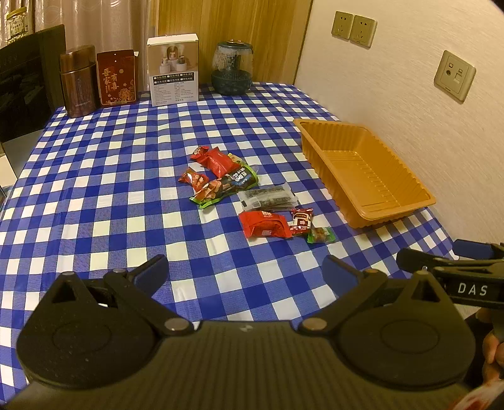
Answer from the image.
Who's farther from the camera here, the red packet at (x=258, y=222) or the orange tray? the orange tray
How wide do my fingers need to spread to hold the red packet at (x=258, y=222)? 3.5 cm
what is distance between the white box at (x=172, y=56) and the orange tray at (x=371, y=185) 56.6 cm
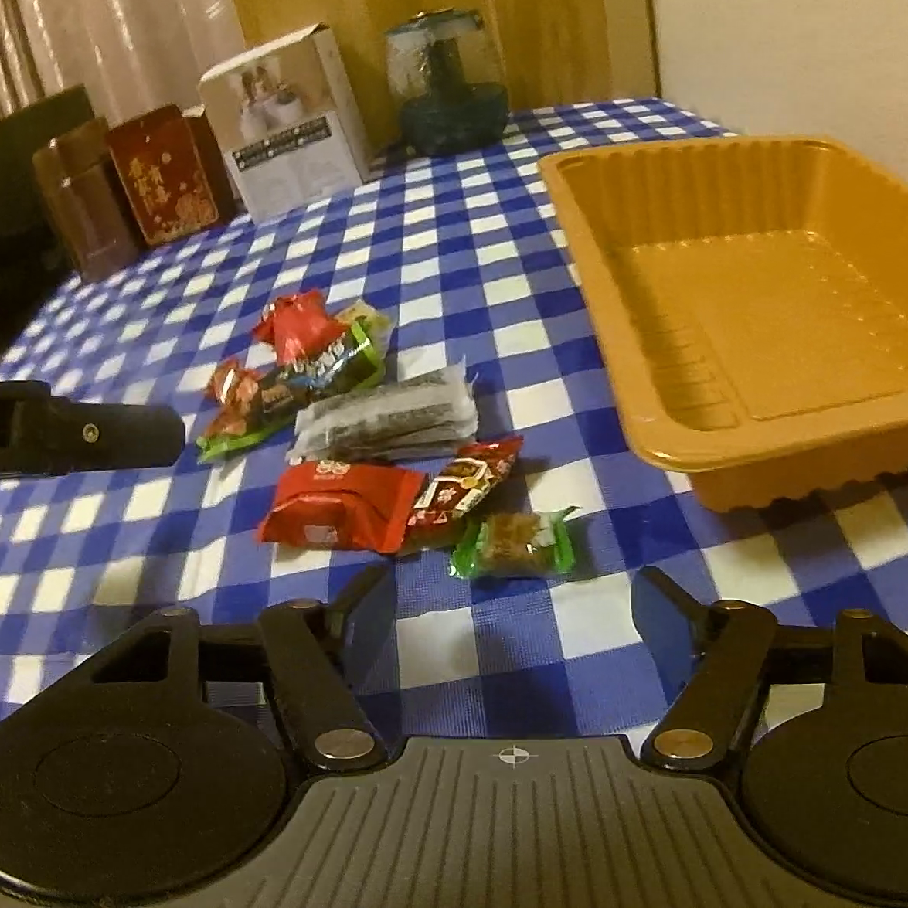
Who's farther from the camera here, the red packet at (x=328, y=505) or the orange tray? the orange tray
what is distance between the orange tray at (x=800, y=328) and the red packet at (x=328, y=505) 24.7 cm
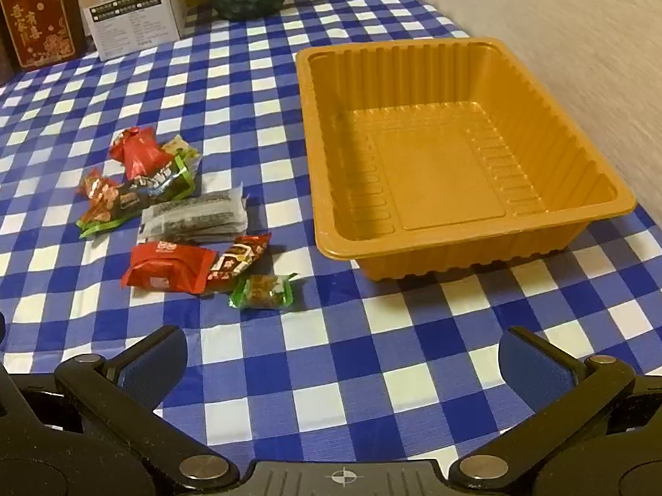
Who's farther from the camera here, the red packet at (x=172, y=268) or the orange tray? the orange tray
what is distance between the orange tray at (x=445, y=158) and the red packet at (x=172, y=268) 25.2 cm
